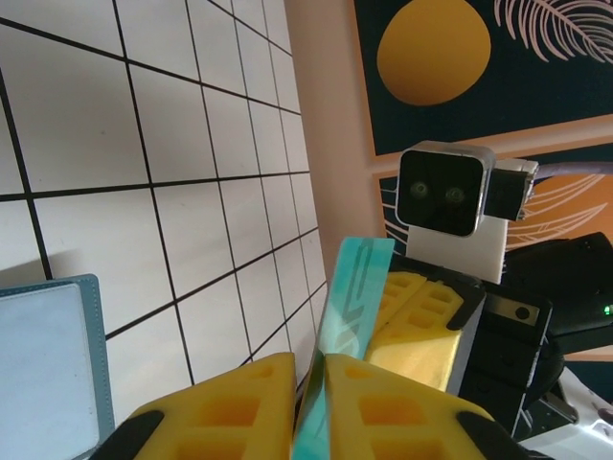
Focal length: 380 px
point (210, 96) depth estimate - 0.404 m.
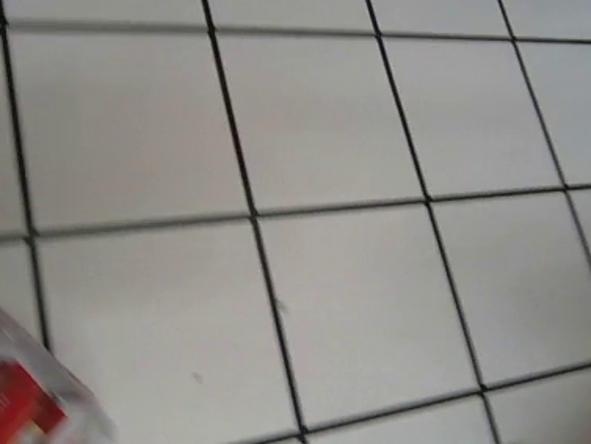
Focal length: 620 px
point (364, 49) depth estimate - 0.355 m.
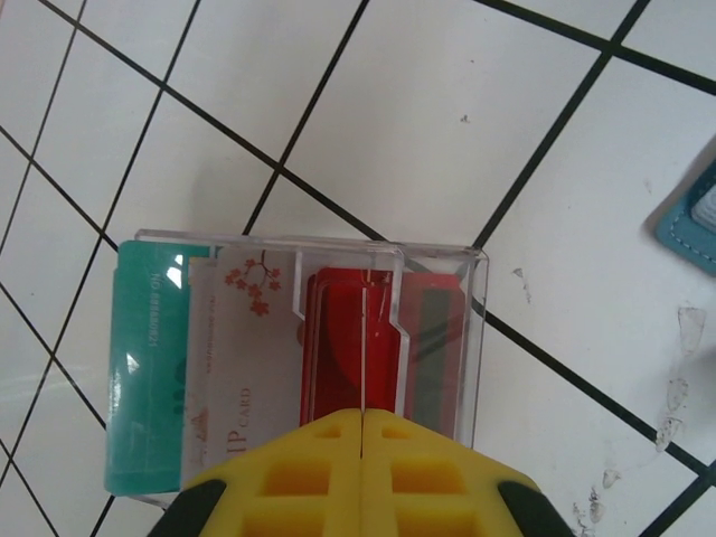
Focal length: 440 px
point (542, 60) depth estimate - 0.157 m.
